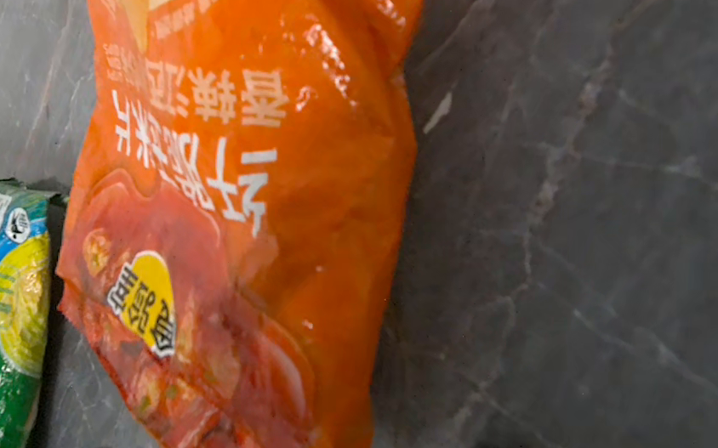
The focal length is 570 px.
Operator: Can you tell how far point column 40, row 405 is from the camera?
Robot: Around 21.8cm.
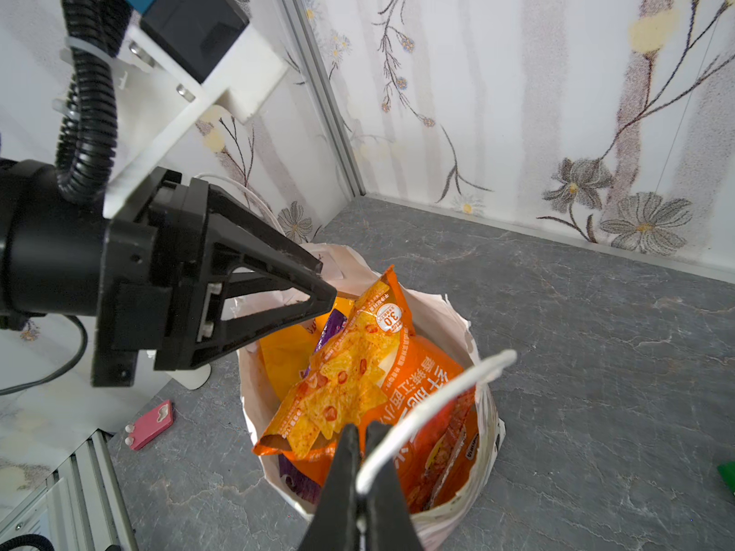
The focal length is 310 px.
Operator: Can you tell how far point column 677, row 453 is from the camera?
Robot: Around 32.5cm.
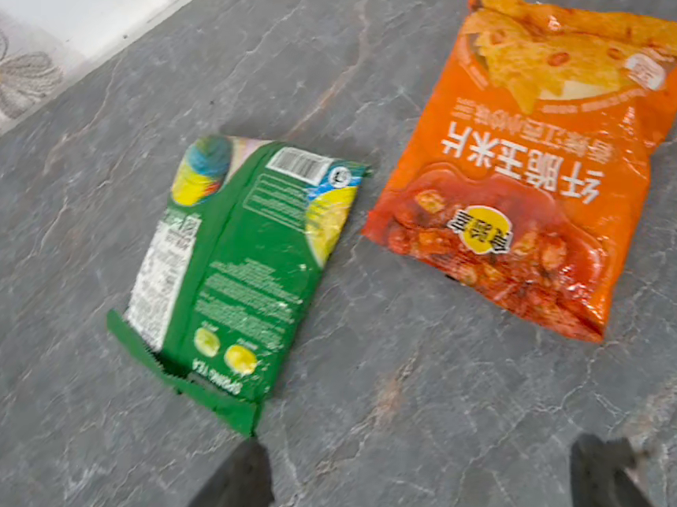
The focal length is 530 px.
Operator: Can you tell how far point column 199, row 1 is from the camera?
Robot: Around 44.1cm.
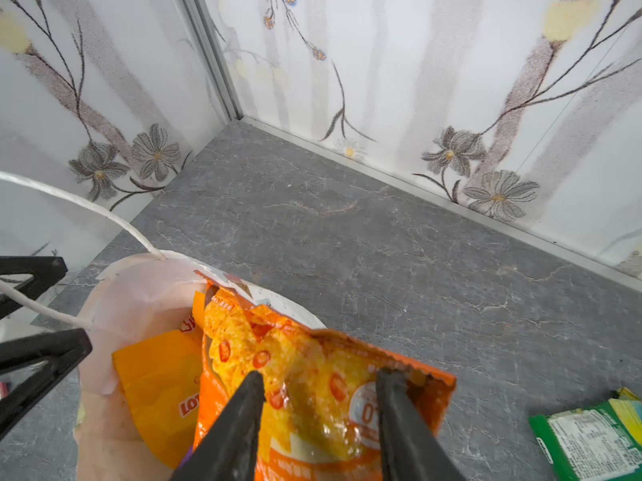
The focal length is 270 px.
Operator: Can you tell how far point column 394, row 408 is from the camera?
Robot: Around 7.2cm.
